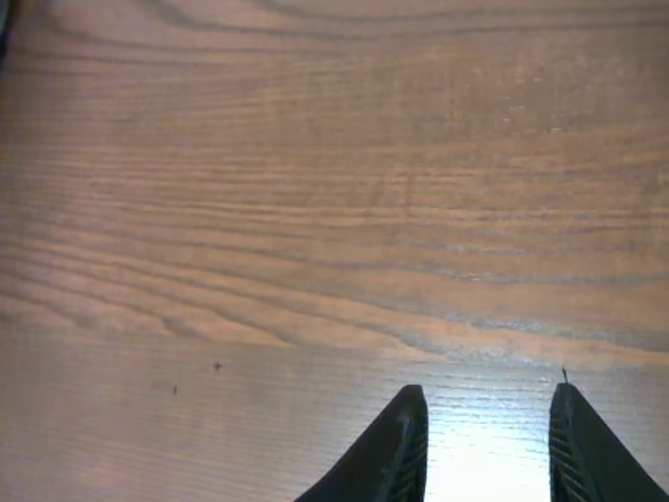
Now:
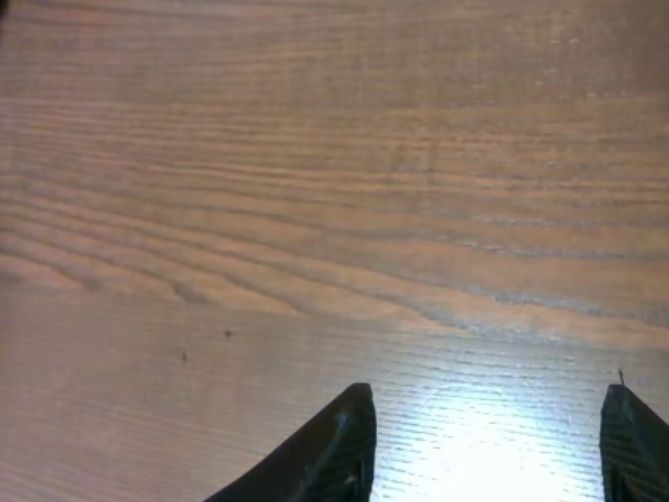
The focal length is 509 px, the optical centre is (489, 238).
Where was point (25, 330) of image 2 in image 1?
[19, 369]
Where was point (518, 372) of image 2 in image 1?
[494, 395]
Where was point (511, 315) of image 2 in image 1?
[487, 339]
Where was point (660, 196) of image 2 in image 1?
[622, 222]
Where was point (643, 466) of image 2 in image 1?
on the gripper
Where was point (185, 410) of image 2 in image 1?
[175, 442]
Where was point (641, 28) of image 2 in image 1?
[599, 67]
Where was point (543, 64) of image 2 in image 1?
[509, 102]
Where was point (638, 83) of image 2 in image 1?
[598, 118]
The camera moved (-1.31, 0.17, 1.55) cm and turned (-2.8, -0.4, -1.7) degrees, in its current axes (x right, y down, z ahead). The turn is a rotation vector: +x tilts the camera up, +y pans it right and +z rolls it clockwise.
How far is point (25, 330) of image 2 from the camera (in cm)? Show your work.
Same point in image 1: (19, 369)
Lens distortion: small
Without the rotation = (19, 369) rotated by (2.8, 0.4, 1.7) degrees = (27, 328)
Disparity in x = 27 - 25 = 2 px, too small to triangulate
Estimated depth ≈ 37.2 cm
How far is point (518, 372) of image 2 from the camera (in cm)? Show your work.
Same point in image 1: (494, 395)
Lens distortion: small
Without the rotation = (494, 395) rotated by (2.8, 0.4, 1.7) degrees = (493, 368)
Disparity in x = 493 - 518 = -25 px
Pixels from centre = 493 - 489 = 4 px
Depth = (focal length · move right - pixels from centre · move ahead) / disparity = (509 · (-1.31) - 4 · 1.55) / (-25) = (-666.79 - 6.2) / (-25) = -672.99 / (-25) = 26.9 cm
